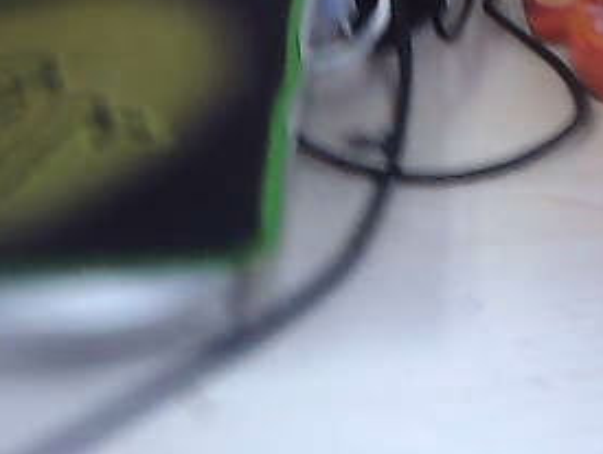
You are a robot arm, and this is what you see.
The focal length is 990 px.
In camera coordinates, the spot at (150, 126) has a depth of 13.8 inches.
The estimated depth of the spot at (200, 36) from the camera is 15.8 inches.
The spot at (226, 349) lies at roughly 13.8 inches from the camera.
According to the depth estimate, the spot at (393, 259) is 14.8 inches from the camera.
